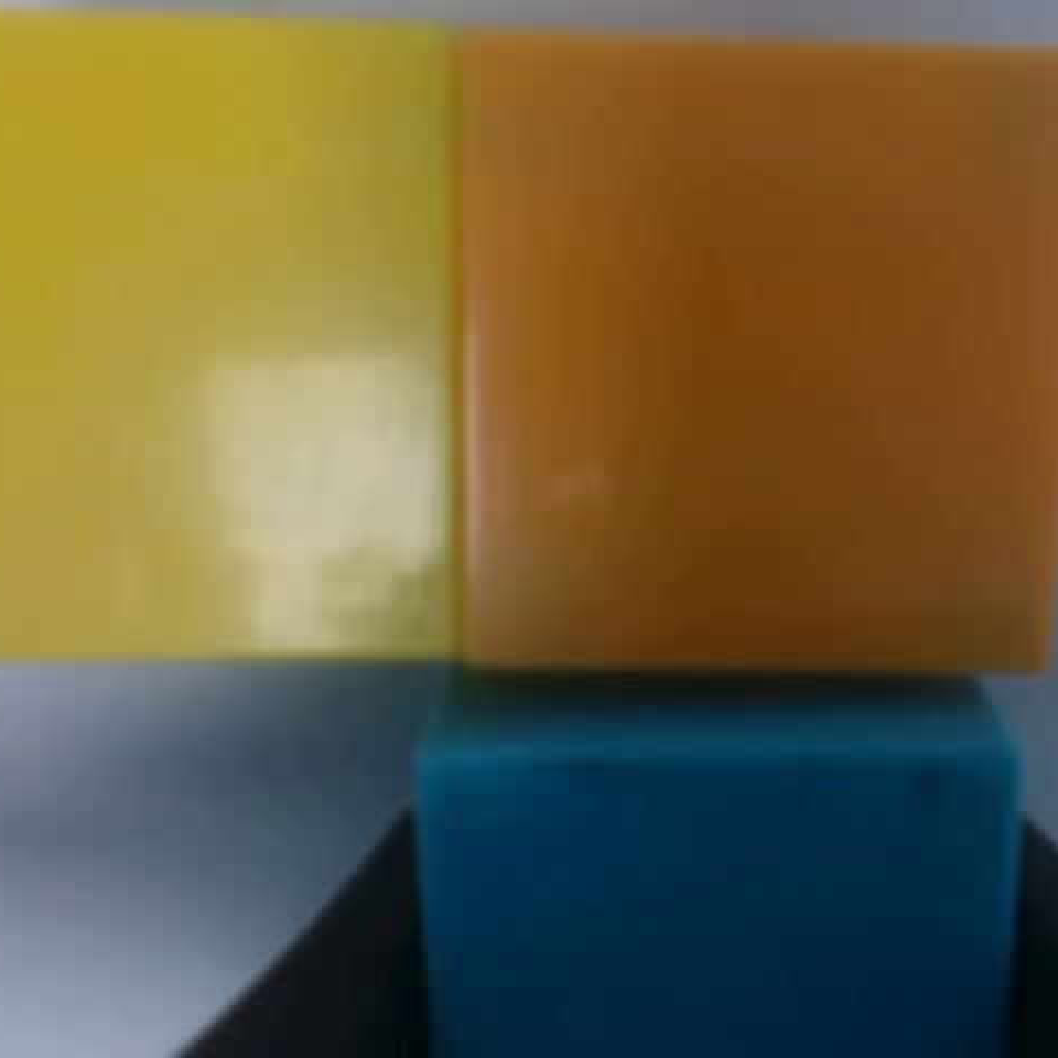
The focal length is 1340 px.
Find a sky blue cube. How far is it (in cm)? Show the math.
Location: (717, 871)
Opposite edges: (417, 865), (1019, 865)
Apparent span = 1019 - 417 = 602 px
Real span ≈ 4.2 cm
Distance from the camera = focal length * real span / apparent span = 1340 * 4.2 / 602 = 9.3 cm
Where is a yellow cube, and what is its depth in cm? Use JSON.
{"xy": [201, 331], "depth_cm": 9.6}
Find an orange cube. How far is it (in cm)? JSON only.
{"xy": [783, 355], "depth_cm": 9.2}
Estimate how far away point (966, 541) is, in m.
0.10
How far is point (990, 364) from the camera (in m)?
0.09
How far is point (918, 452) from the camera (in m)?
0.09
